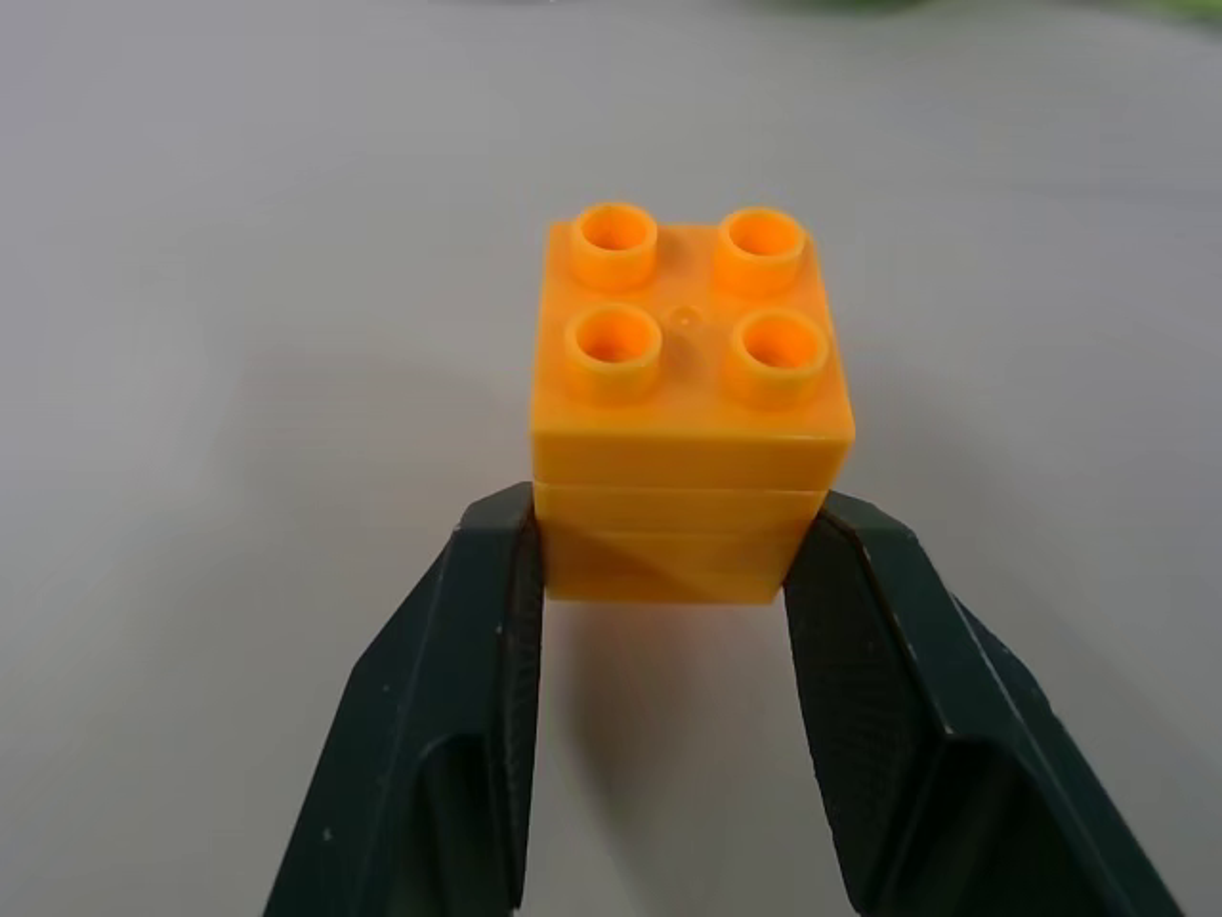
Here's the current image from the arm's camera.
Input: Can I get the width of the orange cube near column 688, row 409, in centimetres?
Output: 3.2cm.
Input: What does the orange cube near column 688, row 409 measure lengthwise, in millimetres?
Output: 48mm.
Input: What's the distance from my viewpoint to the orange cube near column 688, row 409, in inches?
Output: 3.0in.
